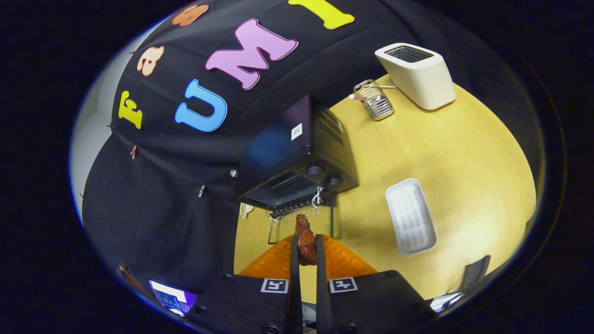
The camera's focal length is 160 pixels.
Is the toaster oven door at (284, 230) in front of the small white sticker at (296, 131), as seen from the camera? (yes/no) No
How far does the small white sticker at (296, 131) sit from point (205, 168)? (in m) roughly 0.960 m
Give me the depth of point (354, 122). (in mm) Looks like 492 mm.
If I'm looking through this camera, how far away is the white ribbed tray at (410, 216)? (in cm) The camera is 24.5 cm from the white ribbed tray at (410, 216).
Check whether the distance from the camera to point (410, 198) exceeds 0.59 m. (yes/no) No
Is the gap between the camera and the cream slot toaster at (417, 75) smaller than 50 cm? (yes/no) Yes
